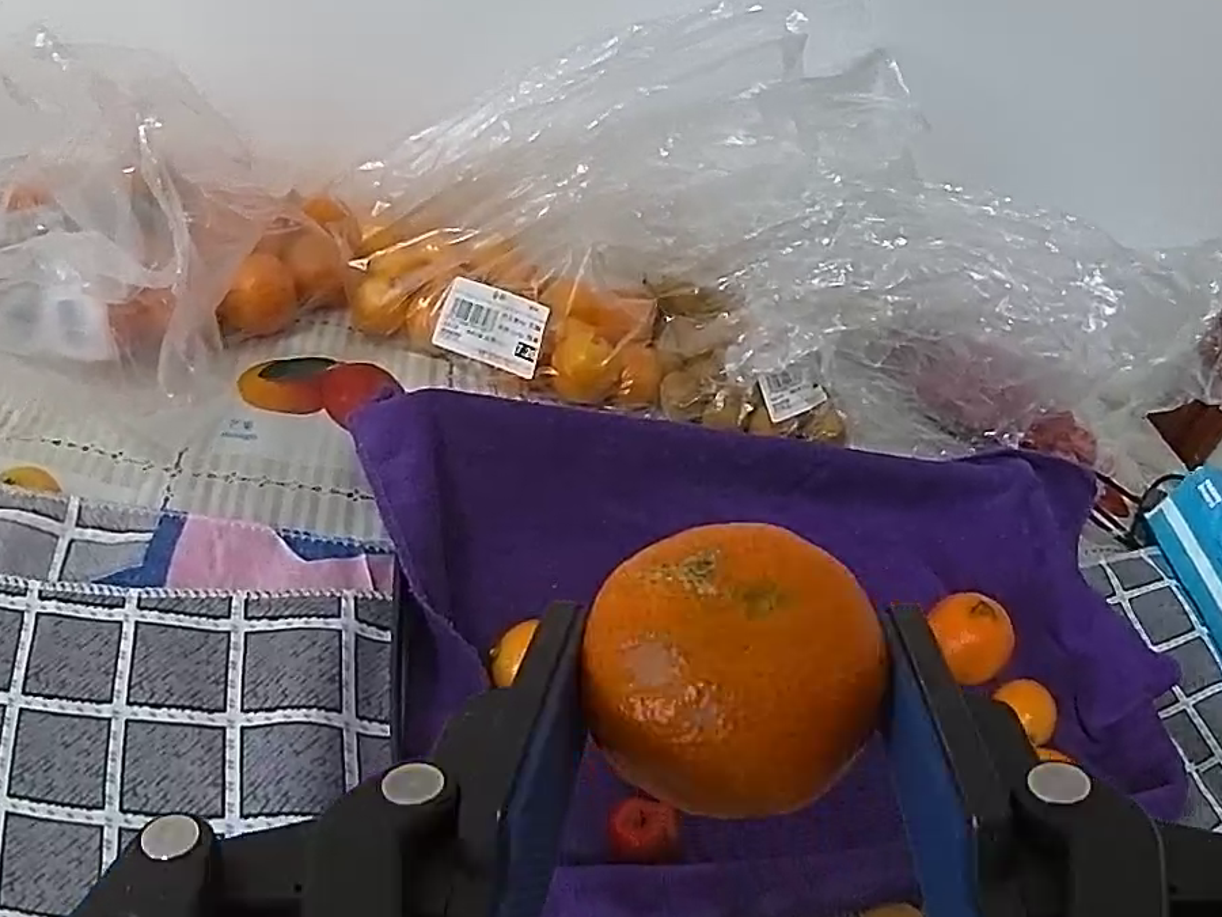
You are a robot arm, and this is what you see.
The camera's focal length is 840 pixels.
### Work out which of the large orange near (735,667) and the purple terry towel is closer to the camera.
Going with the large orange.

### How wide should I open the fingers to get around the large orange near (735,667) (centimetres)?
Roughly 4.0 cm.

